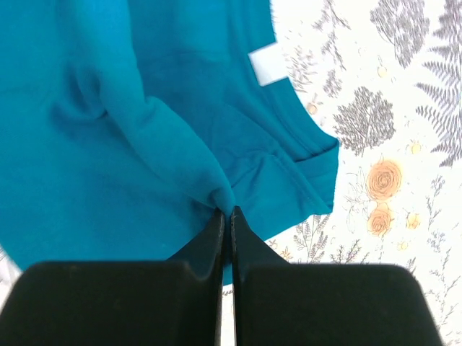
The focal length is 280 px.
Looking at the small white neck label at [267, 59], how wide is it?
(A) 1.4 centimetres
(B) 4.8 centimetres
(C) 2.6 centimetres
(C) 2.6 centimetres
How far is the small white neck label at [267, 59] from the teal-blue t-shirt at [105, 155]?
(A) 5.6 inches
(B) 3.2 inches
(A) 5.6 inches
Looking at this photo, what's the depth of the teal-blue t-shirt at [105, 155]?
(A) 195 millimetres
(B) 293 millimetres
(A) 195 millimetres
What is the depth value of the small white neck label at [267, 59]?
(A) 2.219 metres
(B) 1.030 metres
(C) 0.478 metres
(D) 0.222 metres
(D) 0.222 metres
